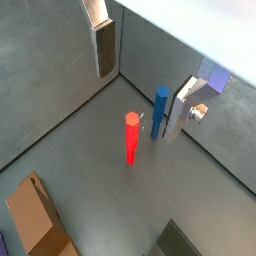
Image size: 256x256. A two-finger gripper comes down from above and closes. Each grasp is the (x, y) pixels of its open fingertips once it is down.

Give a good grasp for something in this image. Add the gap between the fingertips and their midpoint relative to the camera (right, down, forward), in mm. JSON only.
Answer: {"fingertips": [[119, 133], [144, 135]], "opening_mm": 42, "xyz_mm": [11, 7, 264]}

